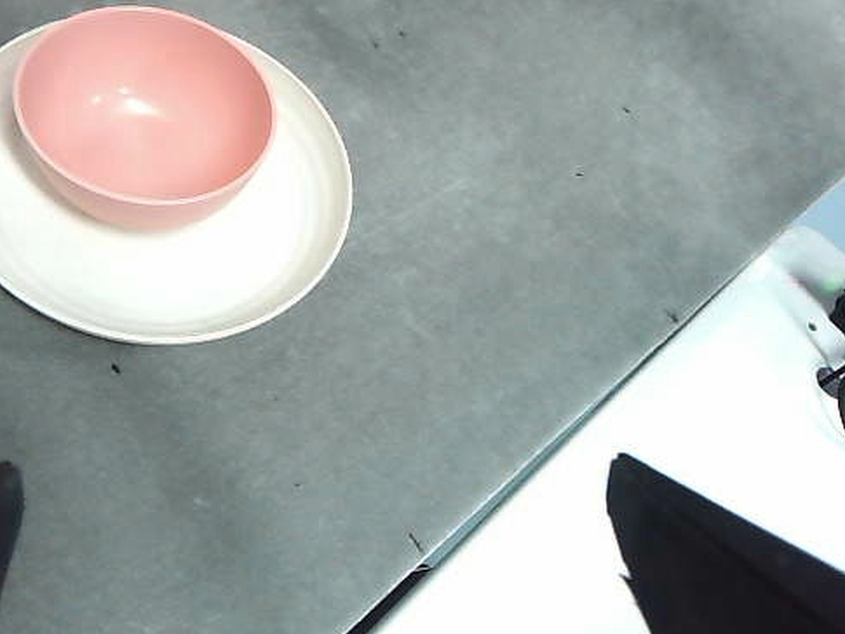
**Question:** If the gripper wants to line up with the bowl at (143,110), which way should it move laterally?
**Answer:** Left

**Question:** Please determine whether the white plate at (202,281) exceeds 30 inches in straight-line distance from the gripper's fingertips.
**Answer:** No

**Question:** Measured from the white plate at (202,281), is the bowl at (143,110) up or down in the camera frame?
**Answer:** Up

